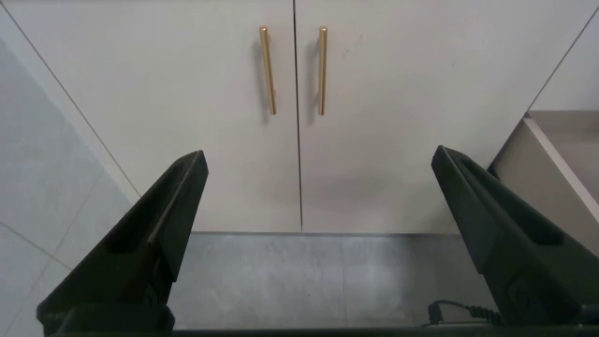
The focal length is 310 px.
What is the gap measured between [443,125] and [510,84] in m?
0.118

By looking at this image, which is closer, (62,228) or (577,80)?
(577,80)

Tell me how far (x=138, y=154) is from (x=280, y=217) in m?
0.369

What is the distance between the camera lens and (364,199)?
73.5 centimetres

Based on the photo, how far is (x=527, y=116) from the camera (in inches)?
21.51

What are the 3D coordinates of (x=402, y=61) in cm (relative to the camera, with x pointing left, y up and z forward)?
(-16.2, 16.7, 45.6)

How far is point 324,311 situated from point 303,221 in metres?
0.252

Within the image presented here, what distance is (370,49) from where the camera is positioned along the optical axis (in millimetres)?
443

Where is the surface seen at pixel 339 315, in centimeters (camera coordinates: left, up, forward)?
(-11.8, -38.6, 81.3)

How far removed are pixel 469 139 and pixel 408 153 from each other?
114 millimetres

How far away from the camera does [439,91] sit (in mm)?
496

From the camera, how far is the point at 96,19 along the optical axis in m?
0.419

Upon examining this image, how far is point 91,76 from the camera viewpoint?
0.489m

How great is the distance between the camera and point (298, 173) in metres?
0.665

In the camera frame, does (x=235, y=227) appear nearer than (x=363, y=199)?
No

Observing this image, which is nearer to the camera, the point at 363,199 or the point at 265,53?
the point at 265,53

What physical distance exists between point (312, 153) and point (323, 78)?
19.5cm

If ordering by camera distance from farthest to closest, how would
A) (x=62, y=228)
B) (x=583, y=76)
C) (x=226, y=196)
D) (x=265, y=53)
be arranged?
(x=226, y=196) → (x=62, y=228) → (x=583, y=76) → (x=265, y=53)

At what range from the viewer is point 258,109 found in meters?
0.531

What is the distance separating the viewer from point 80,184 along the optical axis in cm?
60.7

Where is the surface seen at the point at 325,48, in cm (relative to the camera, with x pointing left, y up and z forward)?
(-4.1, 16.8, 41.4)

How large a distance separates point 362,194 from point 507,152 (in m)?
0.305

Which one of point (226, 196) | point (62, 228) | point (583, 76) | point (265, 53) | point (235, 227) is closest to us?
point (265, 53)
